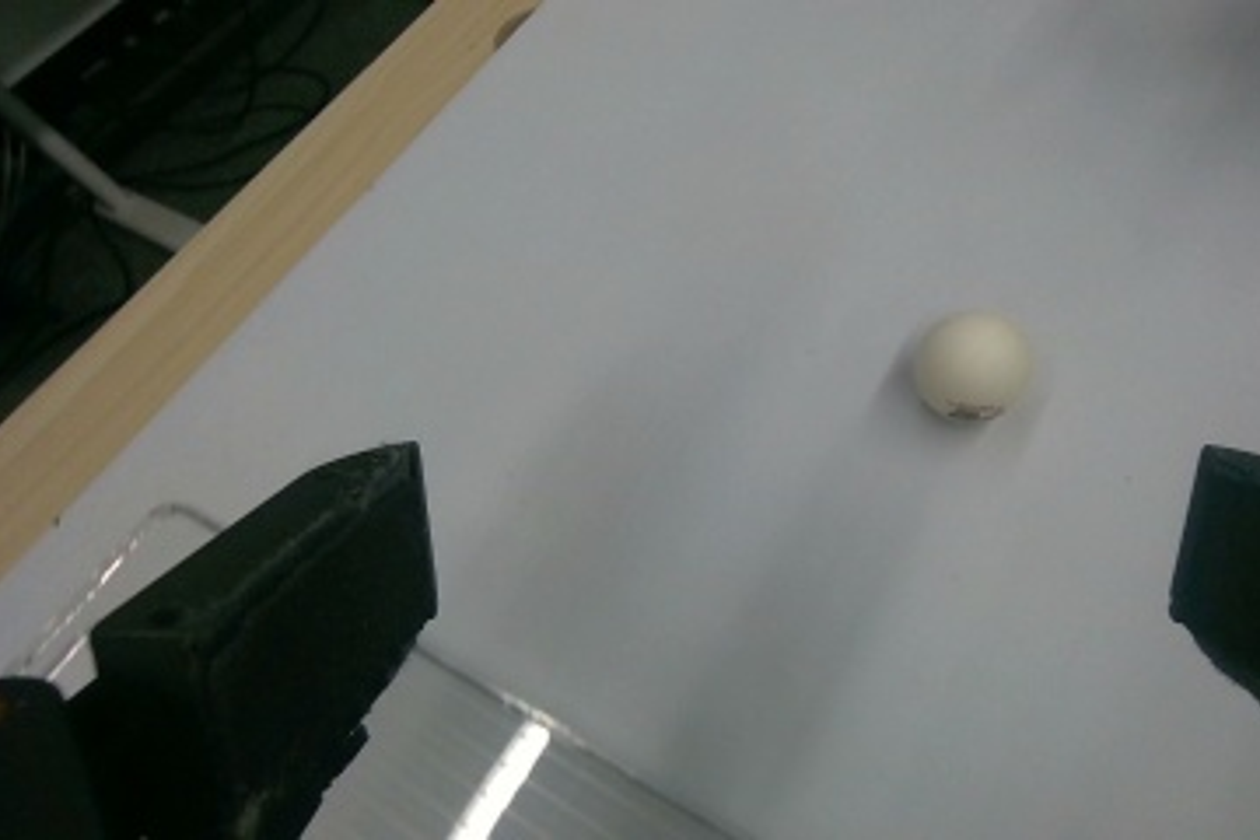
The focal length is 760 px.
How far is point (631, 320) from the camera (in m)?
0.32
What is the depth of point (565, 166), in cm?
37.4
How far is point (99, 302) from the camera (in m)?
1.30
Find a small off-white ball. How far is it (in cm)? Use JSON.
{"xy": [974, 365], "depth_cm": 25.3}
